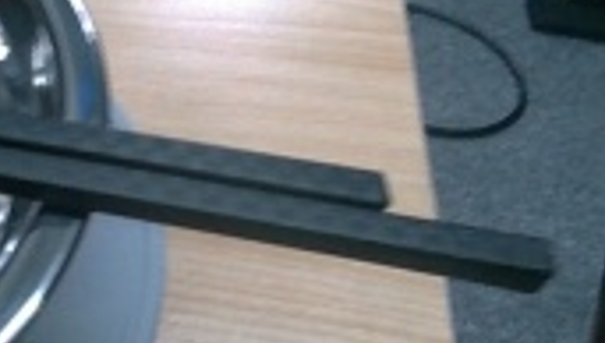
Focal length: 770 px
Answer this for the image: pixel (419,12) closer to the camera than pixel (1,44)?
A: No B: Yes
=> A
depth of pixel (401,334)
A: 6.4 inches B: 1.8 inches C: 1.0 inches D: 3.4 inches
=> A
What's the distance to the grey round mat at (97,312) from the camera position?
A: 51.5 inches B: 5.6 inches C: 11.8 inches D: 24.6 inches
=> B
